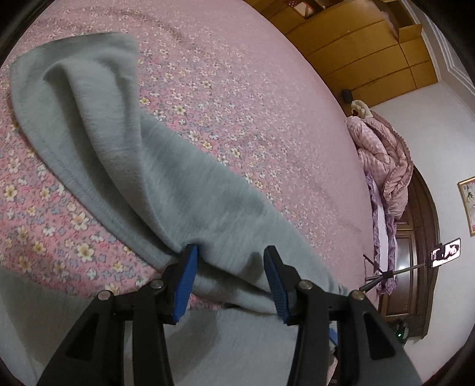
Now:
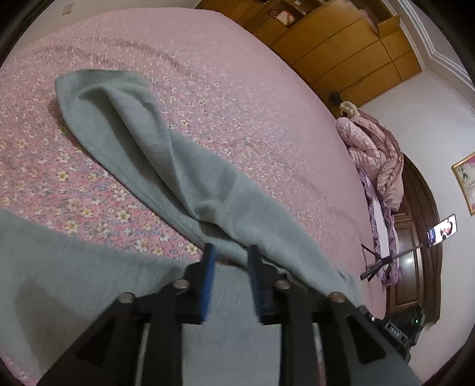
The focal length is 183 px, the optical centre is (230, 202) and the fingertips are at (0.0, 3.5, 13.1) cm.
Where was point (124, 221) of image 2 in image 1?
[87, 259]
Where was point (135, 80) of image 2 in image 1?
[121, 43]
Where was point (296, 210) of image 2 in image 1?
[309, 226]
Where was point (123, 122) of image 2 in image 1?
[80, 116]
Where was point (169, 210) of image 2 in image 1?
[147, 246]
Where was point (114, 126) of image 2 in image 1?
[74, 119]
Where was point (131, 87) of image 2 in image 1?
[110, 55]
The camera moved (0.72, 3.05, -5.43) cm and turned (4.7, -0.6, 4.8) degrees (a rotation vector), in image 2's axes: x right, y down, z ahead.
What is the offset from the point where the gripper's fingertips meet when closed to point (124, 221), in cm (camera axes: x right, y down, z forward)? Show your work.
Same point in image 1: (87, 259)
Lens distortion: too large to triangulate
Depth by eye ~ 12.9 cm
Right of the camera ~ -8.6 cm
Down from the camera ~ 1.5 cm
Offset = (right, down, depth) - fingertips = (-8.6, 1.5, 12.9) - (0.0, 3.5, 13.1) = (-8.6, -2.0, -0.2) cm
Would the fingertips close on that exact spot? no
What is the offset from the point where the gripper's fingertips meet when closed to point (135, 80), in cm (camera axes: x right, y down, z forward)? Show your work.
Same point in image 1: (121, 43)
Lens distortion: too large to triangulate
Depth by eye ~ 15.7 cm
Right of the camera ~ -11.2 cm
Down from the camera ~ -14.3 cm
Offset = (right, down, depth) - fingertips = (-11.2, -14.3, 15.7) - (0.0, 3.5, 13.1) = (-11.2, -17.8, 2.6) cm
Would the fingertips close on that exact spot? no
